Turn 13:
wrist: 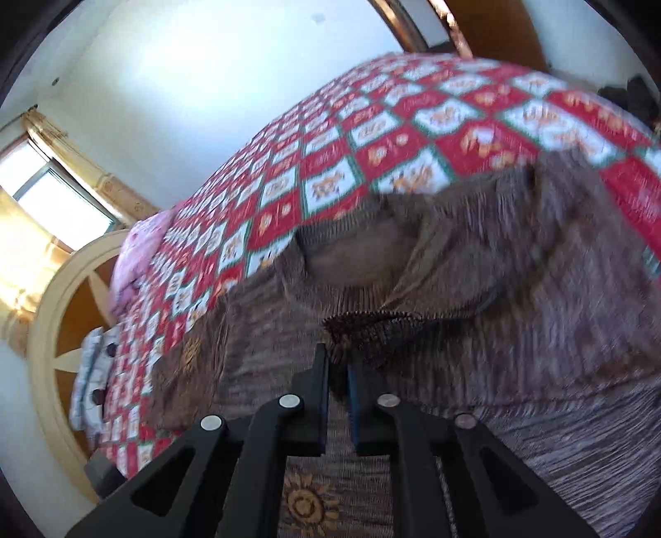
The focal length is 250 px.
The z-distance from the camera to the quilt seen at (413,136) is 0.276 metres.
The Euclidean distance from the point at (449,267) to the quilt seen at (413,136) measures 0.220 metres.
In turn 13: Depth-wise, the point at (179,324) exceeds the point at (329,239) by 0.163 metres.
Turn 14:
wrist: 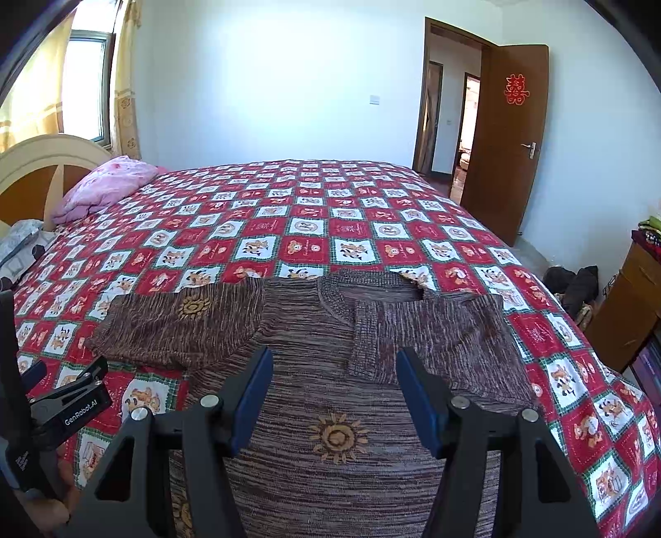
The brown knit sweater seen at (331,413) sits 0.228 metres from the camera.
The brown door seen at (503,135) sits 1.729 metres from the camera.
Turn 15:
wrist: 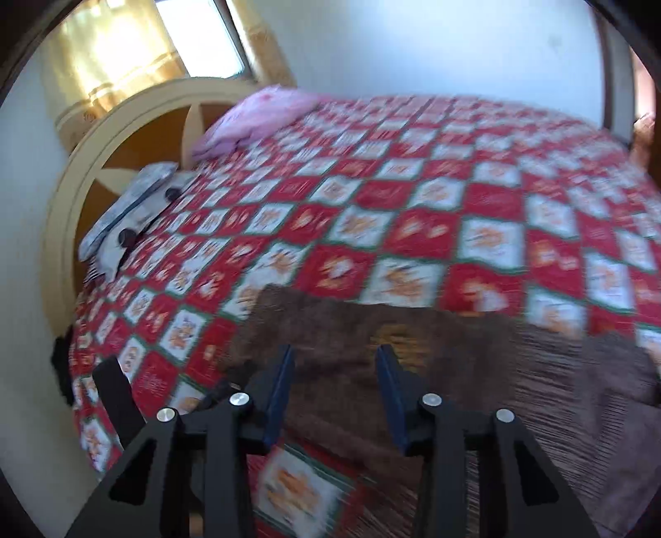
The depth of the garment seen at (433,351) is 0.209 metres.
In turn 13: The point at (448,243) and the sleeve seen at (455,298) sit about 0.041 metres from each other.
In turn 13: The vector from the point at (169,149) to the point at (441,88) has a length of 2.386 metres.
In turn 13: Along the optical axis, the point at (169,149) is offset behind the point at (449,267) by 1.575 metres.
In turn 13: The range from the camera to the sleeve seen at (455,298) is 0.139 metres.
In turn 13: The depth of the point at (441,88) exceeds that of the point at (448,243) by 0.152 metres.
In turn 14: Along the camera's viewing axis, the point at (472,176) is 2.398 metres out.
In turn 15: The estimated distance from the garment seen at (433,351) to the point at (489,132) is 0.622 metres.
